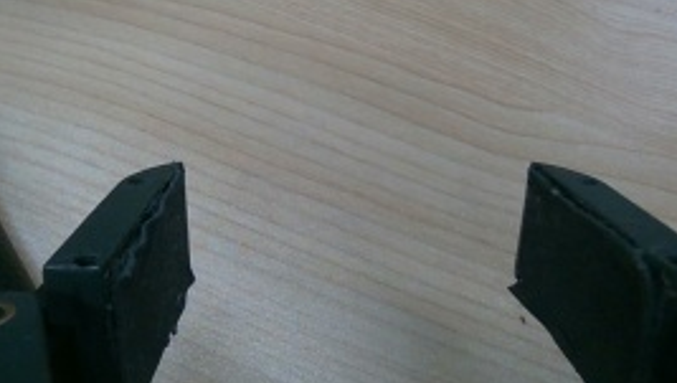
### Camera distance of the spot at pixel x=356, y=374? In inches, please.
4.9 inches

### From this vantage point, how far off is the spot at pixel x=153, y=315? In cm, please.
8.1 centimeters

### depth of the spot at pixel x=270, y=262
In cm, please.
13.4 centimeters

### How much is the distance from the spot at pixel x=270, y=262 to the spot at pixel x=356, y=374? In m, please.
0.032 meters

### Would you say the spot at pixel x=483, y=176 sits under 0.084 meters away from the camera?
no

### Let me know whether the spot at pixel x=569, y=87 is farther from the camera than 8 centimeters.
yes

